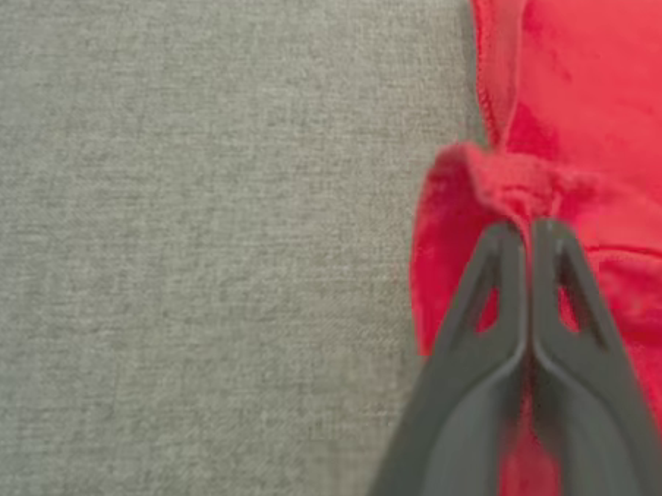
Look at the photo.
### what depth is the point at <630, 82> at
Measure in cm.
19.0 centimetres

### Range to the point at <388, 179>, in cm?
17.9 centimetres

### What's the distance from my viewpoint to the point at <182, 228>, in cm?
17.5 centimetres

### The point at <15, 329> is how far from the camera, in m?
0.165 metres

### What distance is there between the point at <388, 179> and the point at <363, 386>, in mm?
54 millimetres

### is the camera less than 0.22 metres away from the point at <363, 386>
yes

